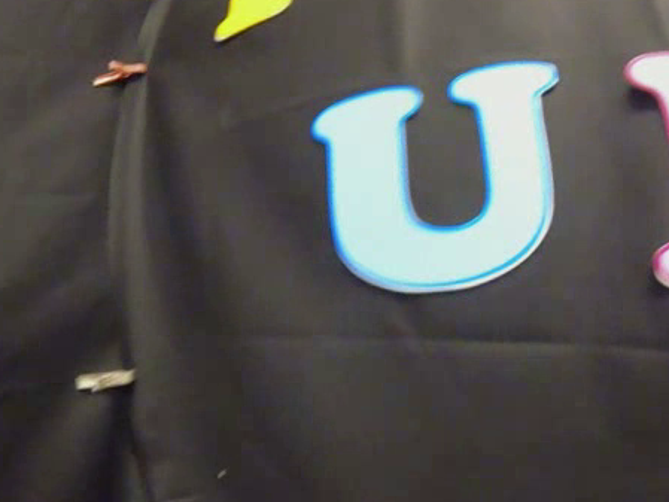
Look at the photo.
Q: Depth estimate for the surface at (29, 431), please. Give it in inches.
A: That's 30 inches.
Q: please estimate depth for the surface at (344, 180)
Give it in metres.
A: I'd say 0.66 metres.
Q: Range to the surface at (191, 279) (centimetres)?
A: Estimated at 83 centimetres.
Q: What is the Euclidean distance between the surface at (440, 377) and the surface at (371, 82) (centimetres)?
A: Roughly 47 centimetres.
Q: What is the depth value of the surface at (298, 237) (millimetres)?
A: Approximately 698 millimetres.
